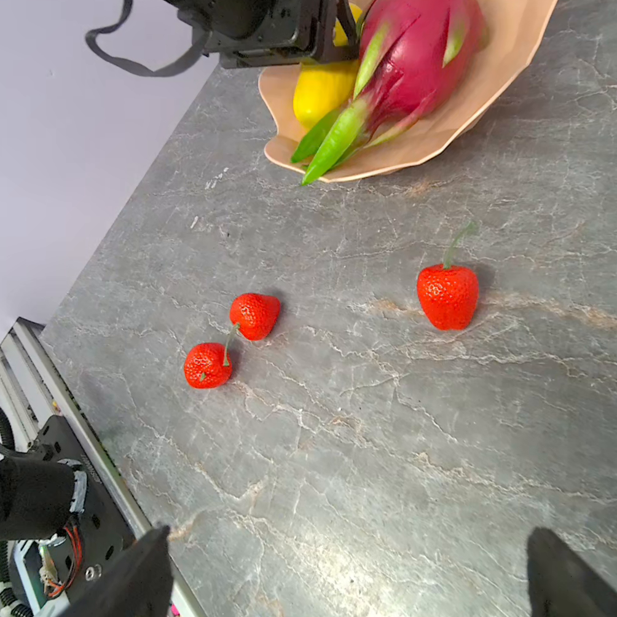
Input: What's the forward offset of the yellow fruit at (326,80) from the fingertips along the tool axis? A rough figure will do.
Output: 0.28 metres
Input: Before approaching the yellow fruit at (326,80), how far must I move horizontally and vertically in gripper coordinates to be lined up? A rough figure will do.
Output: left: 0.01 metres / up: 0.10 metres
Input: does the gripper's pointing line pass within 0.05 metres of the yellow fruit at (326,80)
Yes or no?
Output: no
